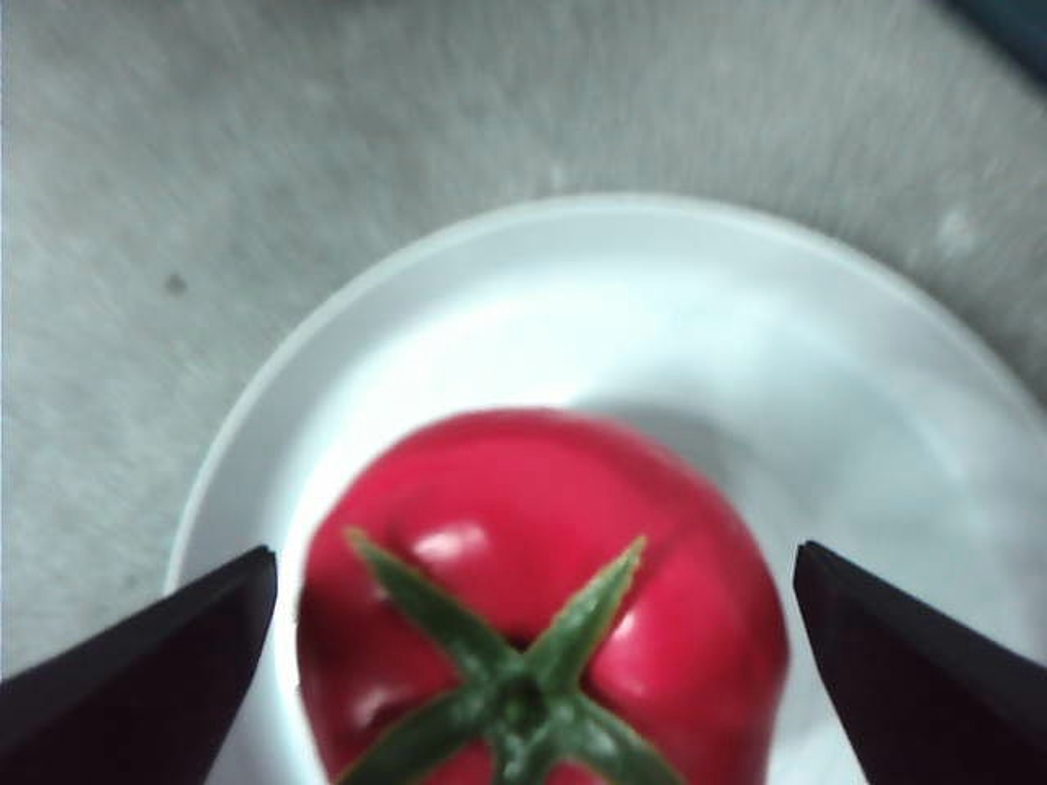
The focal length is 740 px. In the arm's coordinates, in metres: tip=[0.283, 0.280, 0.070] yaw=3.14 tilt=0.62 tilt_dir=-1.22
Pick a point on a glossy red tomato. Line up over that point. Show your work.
Glossy red tomato: at (540, 573)
Spot straight below the gripper: (542, 567)
Error right in the picture ≈ 0.006 m
Error up in the picture ≈ 0.000 m
Picture right, in the arm's axes = (cos(yaw), sin(yaw)) = (cos(3.14), sin(3.14)) = (-1.000, 0.002)
Picture up, in the arm's axes = (-sin(yaw), cos(yaw)) = (-0.002, -1.000)
Move = error right × picture right + error up × picture up = 0.006 × (-1.000, 0.002) + 0.000 × (-0.002, -1.000) = (-0.006, 0.000) m
Target = tip + move = (0.283, 0.280) + (-0.006, 0.000) = (0.277, 0.280) m
Distance to move = √((-0.006)² + 0.000²) = 0.006 m
Lined up to begin with (within 0.02 m)? 0.006 < 0.02, so yes
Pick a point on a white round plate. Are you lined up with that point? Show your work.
White round plate: at (655, 313)
Spot straight below the gripper: (542, 567)
Error right in the picture ≈ 0.018 m
Error up in the picture ≈ 0.054 m
Picture right, in the arm's axes = (cos(yaw), sin(yaw)) = (cos(3.14), sin(3.14)) = (-1.000, 0.002)
Picture up, in the arm's axes = (-sin(yaw), cos(yaw)) = (-0.002, -1.000)
Move = error right × picture right + error up × picture up = 0.018 × (-1.000, 0.002) + 0.054 × (-0.002, -1.000) = (-0.018, -0.054) m
Target = tip + move = (0.283, 0.280) + (-0.018, -0.054) = (0.265, 0.226) m
Distance to move = √((-0.018)² + (-0.054)²) = 0.057 m
Lined up (within 0.02 m)? 0.057 ≥ 0.02, so no
